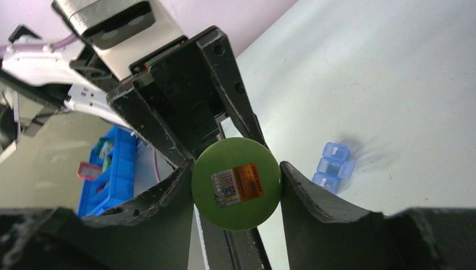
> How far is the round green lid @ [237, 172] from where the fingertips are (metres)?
0.024 metres
